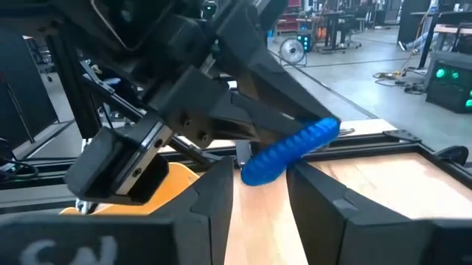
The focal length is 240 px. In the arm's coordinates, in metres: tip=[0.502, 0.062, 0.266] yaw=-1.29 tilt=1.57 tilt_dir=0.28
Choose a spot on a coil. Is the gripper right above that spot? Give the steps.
Coil: pixel (290, 150)
Spot straight below the gripper: (258, 173)
Offset right in the picture ≈ 0.012 m
Offset up in the picture ≈ -0.005 m (as if seen from straight overhead; perspective puts the point's pixel above the landing spot)
Picture right, in the arm's axes = (cos(yaw), sin(yaw)) = (cos(-1.29), sin(-1.29)) = (0.277, -0.961)
Picture up, in the arm's axes = (-sin(yaw), cos(yaw)) = (0.961, 0.277)
Move = offset right × picture right + offset up × picture up = 0.012 × (0.277, -0.961) + (-0.005) × (0.961, 0.277) = (-0.001, -0.013) m
New position = tip + move = (0.502, 0.062) + (-0.001, -0.013) = (0.501, 0.049) m
Distance to move = √((-0.001)² + (-0.013)²) = 0.013 m
Lined up (within 0.02 m)? 0.013 < 0.02, so yes
